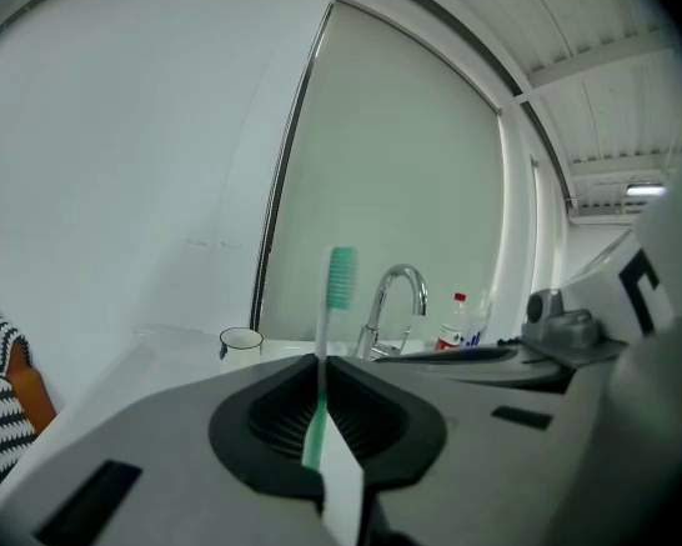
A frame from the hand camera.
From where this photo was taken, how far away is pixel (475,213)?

97.2cm

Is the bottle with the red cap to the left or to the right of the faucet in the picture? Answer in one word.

Right

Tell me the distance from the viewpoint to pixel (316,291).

60.2cm

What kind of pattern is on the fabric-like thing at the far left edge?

It has a black and white zigzag-like pattern.

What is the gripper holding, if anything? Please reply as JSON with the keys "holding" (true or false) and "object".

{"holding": true, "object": "toothbrush"}

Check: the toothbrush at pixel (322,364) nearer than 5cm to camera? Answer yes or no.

No

